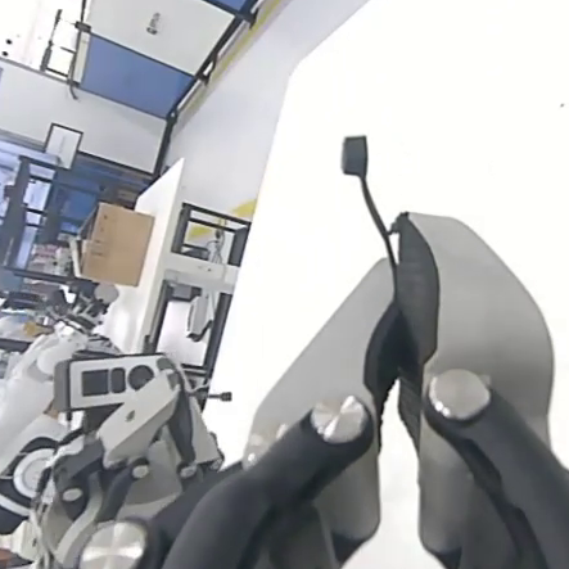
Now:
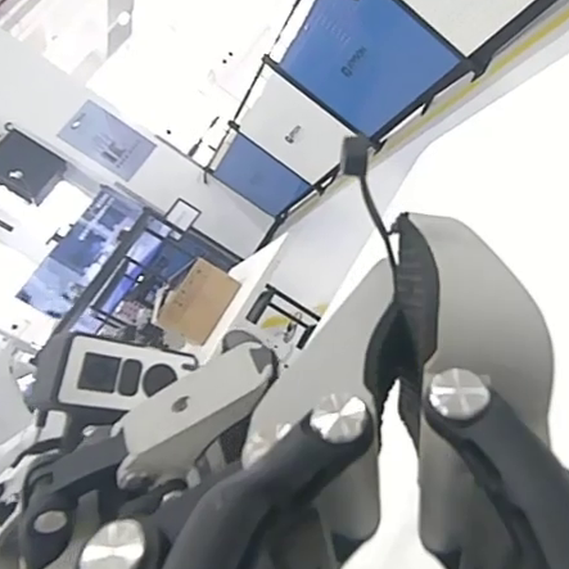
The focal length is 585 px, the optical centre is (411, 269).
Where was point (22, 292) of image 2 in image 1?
out of view
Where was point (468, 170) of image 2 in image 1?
[336, 114]
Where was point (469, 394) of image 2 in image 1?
moved
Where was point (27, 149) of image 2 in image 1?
out of view
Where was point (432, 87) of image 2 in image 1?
out of view
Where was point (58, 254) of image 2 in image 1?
out of view
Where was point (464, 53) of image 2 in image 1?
out of view
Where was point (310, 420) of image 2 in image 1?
on the gripper
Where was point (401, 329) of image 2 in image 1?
on the gripper
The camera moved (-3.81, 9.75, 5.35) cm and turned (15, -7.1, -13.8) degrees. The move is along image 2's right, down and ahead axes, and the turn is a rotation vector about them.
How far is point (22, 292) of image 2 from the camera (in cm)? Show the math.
Same point in image 1: out of view, so can't triangulate
Depth: about 415.0 cm
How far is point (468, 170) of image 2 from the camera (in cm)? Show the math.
Same point in image 1: (336, 114)
Lens distortion: small
With the camera's turn undone = (336, 114) rotated by (-15, 7.1, 13.8) degrees = (429, 266)
Disparity in y = 266 - 170 = 96 px
Pixels from centre = 266 - 269 = -3 px
Depth = (focal length * move down - pixels from centre * move ahead) / disparity = (585 * 9.75 - (-3) * 5.35) / 96 = (5703.75 - (-16.05)) / 96 = 5719.8 / 96 = 59.6 cm
